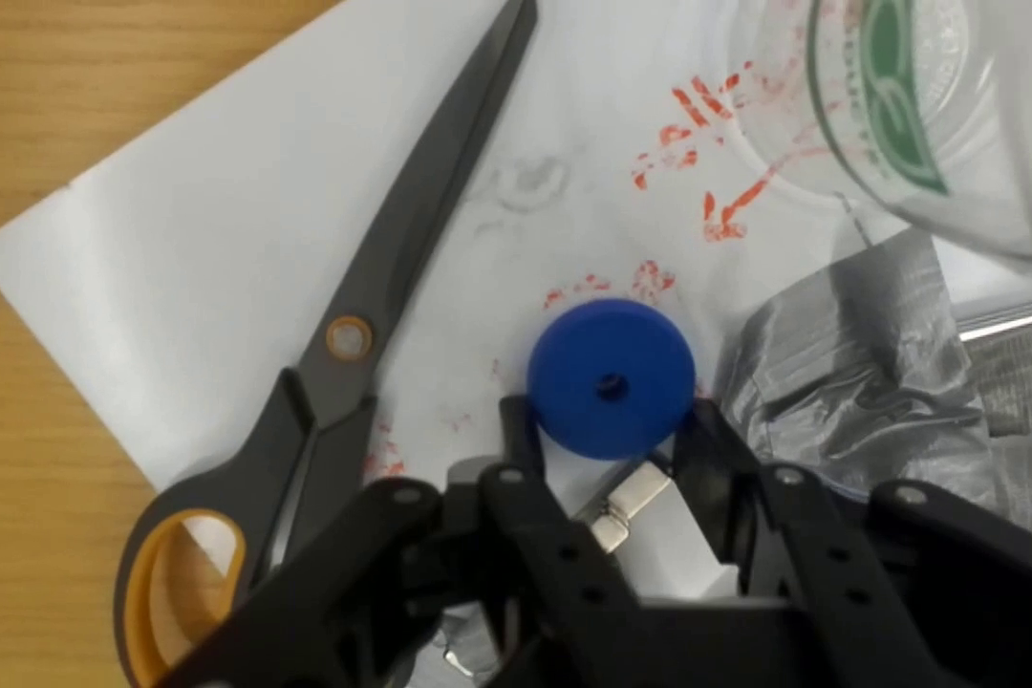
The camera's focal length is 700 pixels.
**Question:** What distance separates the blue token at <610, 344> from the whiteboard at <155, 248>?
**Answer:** ~10.5 centimeters

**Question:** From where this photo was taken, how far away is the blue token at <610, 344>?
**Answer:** ~15.3 centimeters

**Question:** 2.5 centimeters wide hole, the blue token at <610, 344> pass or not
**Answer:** no

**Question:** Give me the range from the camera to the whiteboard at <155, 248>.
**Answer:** ~16.0 centimeters

